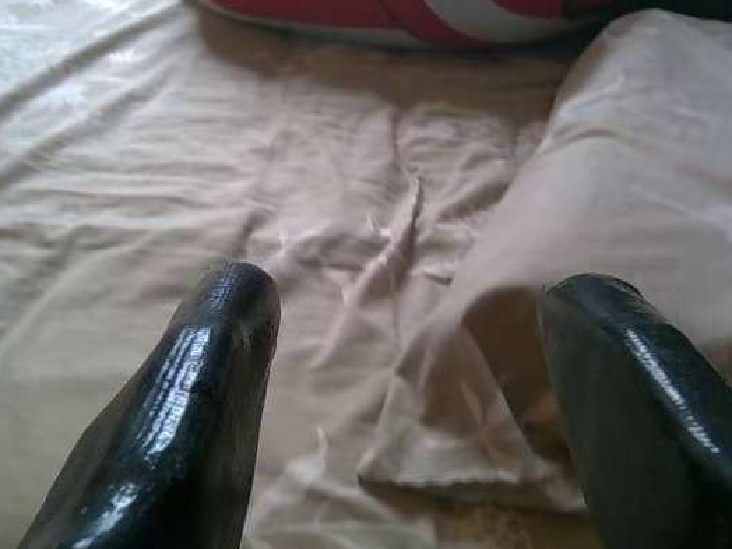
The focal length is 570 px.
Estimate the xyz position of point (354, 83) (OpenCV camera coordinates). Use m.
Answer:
(-0.015, -0.237, 0.696)

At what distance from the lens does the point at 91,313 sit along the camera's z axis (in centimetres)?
40.4

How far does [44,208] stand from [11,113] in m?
0.172

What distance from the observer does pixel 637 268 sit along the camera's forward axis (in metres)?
0.322

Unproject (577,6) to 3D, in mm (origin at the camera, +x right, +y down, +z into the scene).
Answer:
(268, -340, 704)

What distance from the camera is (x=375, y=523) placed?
317 millimetres

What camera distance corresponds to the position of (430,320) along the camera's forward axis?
0.358 meters

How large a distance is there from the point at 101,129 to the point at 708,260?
0.553 m

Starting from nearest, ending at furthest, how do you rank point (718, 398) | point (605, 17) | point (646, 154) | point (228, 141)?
1. point (718, 398)
2. point (646, 154)
3. point (228, 141)
4. point (605, 17)

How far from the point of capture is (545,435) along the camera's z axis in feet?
1.078

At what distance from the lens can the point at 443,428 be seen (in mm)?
338

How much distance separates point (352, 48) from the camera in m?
0.755

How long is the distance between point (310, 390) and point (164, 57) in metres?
0.526

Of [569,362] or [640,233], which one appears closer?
[569,362]

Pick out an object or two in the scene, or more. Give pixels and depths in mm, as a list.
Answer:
- pillow (674,186): 387 mm

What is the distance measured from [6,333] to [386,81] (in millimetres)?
504

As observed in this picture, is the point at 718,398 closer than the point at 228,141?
Yes

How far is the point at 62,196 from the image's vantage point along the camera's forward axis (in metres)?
0.491
